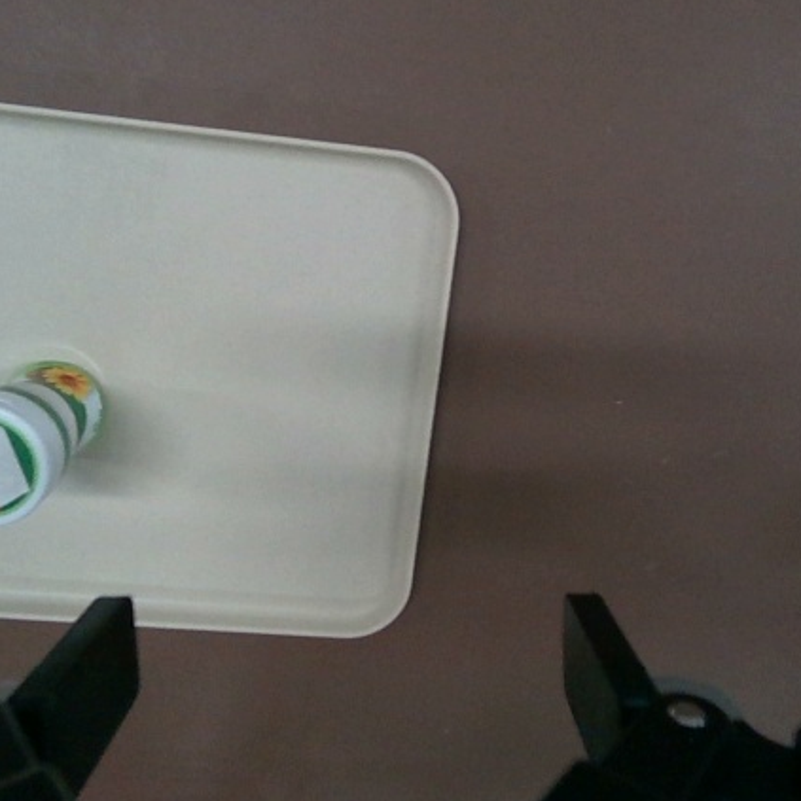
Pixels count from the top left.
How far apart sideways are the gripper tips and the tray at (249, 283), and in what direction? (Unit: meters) Left by 0.068 meters
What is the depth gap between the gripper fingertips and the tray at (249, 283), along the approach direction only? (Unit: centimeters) 22.8 centimeters
